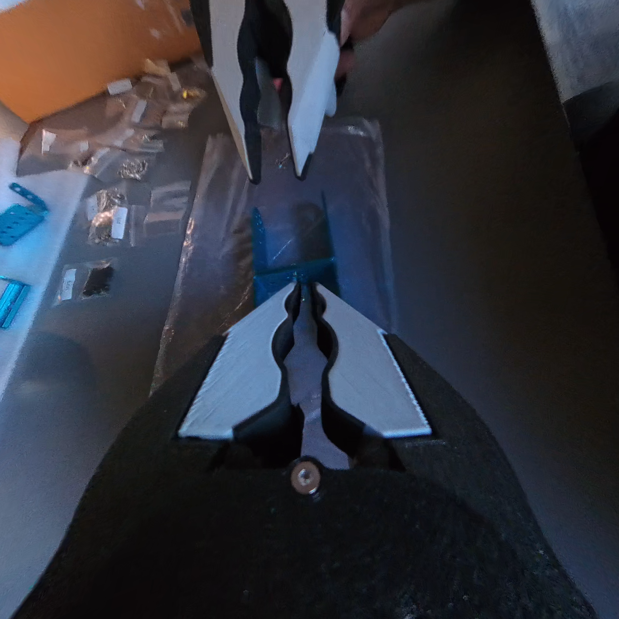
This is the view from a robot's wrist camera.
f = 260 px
Prompt: So how much further back is the point at column 363, row 45 than the point at column 265, row 408, then?
A: 0.41 m B: 0.29 m C: 0.14 m D: 0.20 m
Response: D: 0.20 m

Prompt: The point at column 166, row 336 is how far from the camera?
A: 0.20 m B: 0.37 m
Response: A: 0.20 m

Prompt: which is nearer, the point at column 100, row 60 or the point at column 337, row 208
A: the point at column 337, row 208 B: the point at column 100, row 60
Response: A: the point at column 337, row 208

Prompt: If I'm looking through this camera, how far away is the point at column 242, row 440?
A: 0.06 m B: 0.10 m
Response: A: 0.06 m

